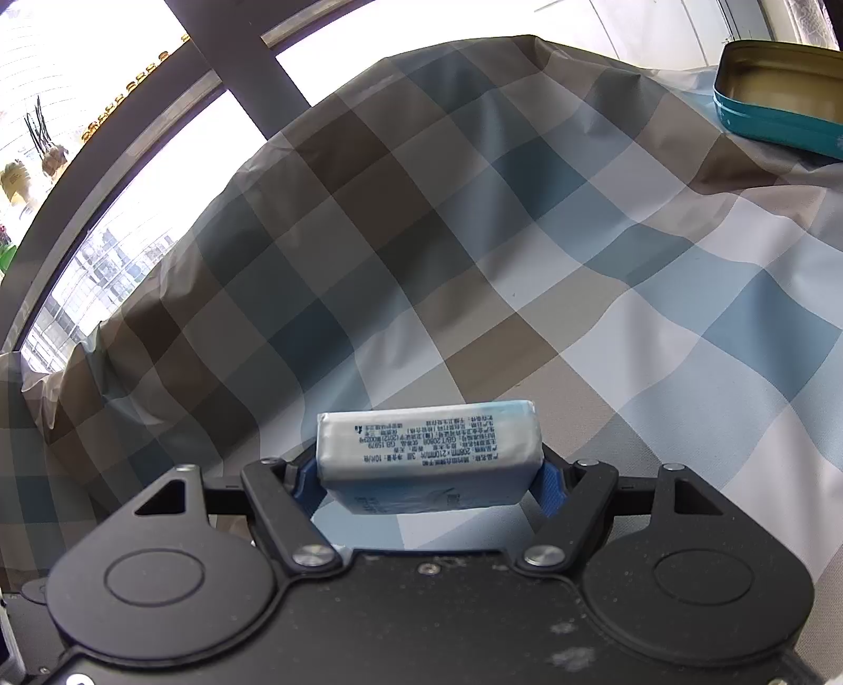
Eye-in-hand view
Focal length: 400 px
camera depth of the white tissue pack - 0.101 m
the white tissue pack maximum length - 0.061 m
